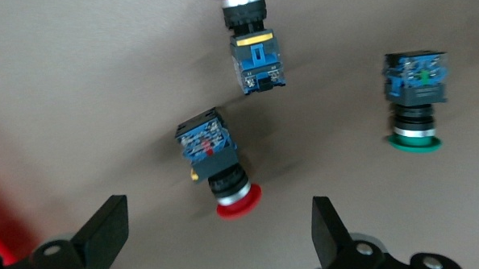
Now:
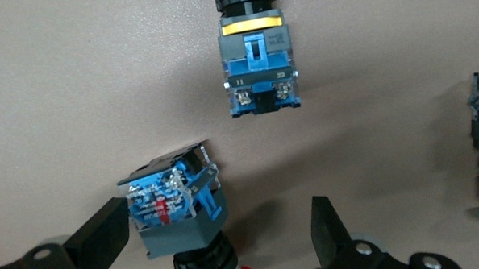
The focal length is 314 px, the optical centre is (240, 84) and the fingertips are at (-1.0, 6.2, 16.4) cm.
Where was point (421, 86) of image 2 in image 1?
[354, 64]
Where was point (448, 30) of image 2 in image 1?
[369, 28]
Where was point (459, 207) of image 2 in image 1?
[378, 136]
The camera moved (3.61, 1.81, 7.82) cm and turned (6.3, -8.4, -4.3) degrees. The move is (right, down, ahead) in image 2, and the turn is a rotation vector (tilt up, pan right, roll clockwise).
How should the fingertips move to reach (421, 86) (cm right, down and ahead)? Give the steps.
In image 1: (354, 64)
Lens distortion: small
Corrected for the turn = (354, 64) rotated by (-6.3, 8.4, 4.3) degrees = (409, 109)
Disparity in y = 109 - 86 = 23 px
Pixels from centre = 109 - 84 = 25 px
Depth = (focal length * move down - pixels from centre * move ahead) / disparity = (314 * 1.81 - 25 * 7.82) / 23 = (568.34 - 195.5) / 23 = 372.84 / 23 = 16.2 cm
Right of the camera = (x - centre x) * depth / focal length = (421 - 240) * 16.2 / 314 = 9.3 cm
Down from the camera = (y - centre y) * depth / focal length = (86 - 84) * 16.2 / 314 = 0.1 cm
From the fingertips = (right, down, depth) - fingertips = (9.3, 0.1, 16.2) - (-1.0, 6.2, 16.4) = (10.3, -6.1, -0.2) cm
Between the fingers? no
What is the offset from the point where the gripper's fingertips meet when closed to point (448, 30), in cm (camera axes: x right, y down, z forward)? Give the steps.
In image 1: (369, 28)
Lens distortion: small
Corrected for the turn = (369, 28) rotated by (-6.3, 8.4, 4.3) degrees = (428, 72)
Disparity in y = 72 - 30 = 42 px
Pixels from centre = 72 - 84 = -12 px
Depth = (focal length * move down - pixels from centre * move ahead) / disparity = (314 * 1.81 - (-12) * 7.82) / 42 = (568.34 - (-93.84)) / 42 = 662.18 / 42 = 15.8 cm
Right of the camera: about 10.6 cm
Down from the camera: about -2.8 cm
From the fingertips = (right, down, depth) - fingertips = (10.6, -2.8, 15.8) - (-1.0, 6.2, 16.4) = (11.6, -9.0, -0.6) cm
Between the fingers? no
